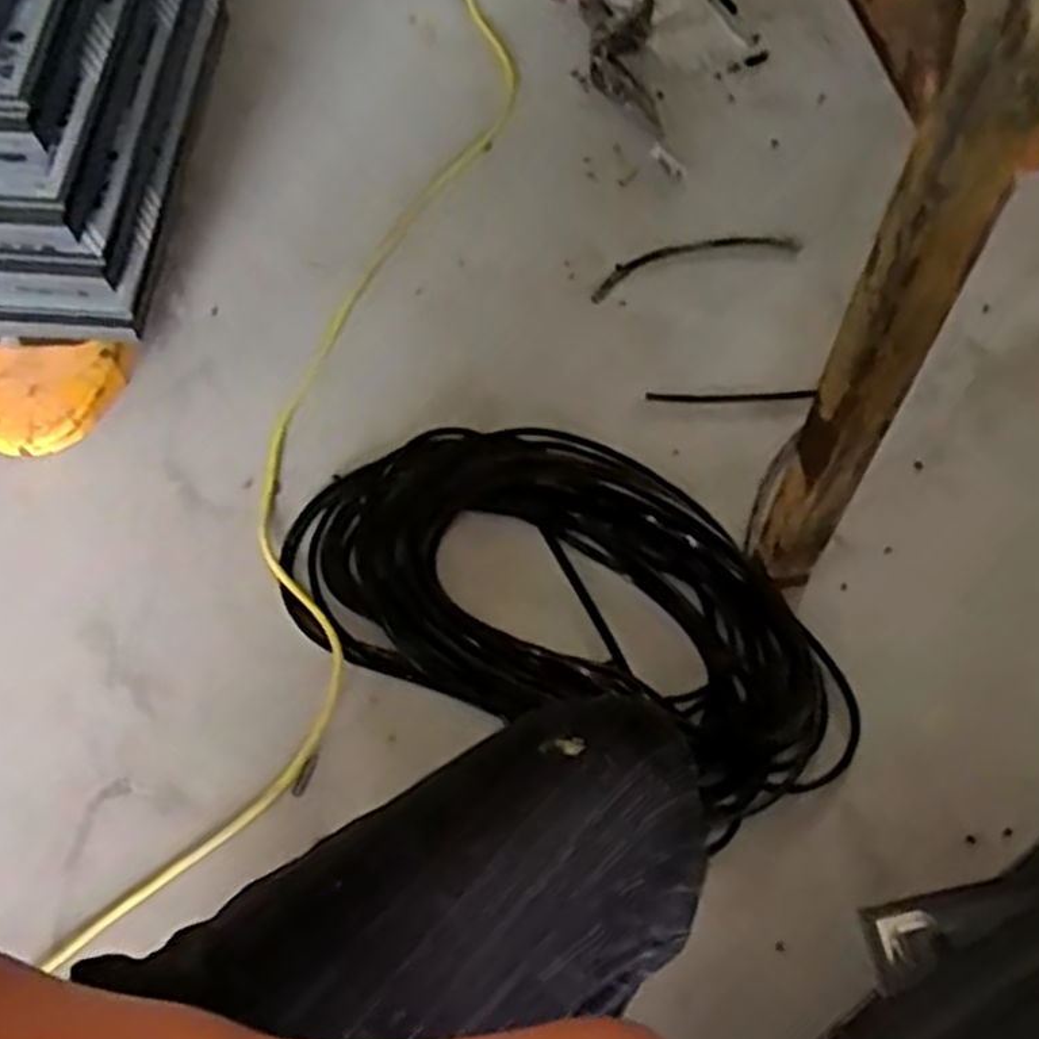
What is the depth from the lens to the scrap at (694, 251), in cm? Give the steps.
Edge pixels: (591, 293), (800, 242)
True size parallel to the image plane ≈ 26.4 cm
Size in pixels = sqrt((800 - 591)^2 + (293 - 242)^2) = 215 px
Focal length ≈ 1040 px
Distance from the camera = focal length * true size / size in pixels = 1040 * 26.4 / 215 = 127.7 cm
